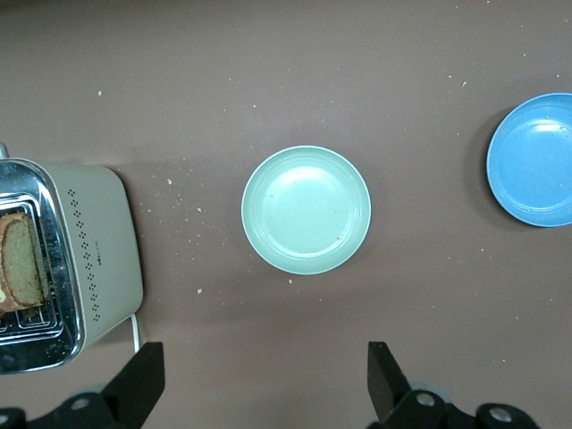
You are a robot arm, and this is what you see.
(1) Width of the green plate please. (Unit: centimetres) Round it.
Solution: 20 centimetres
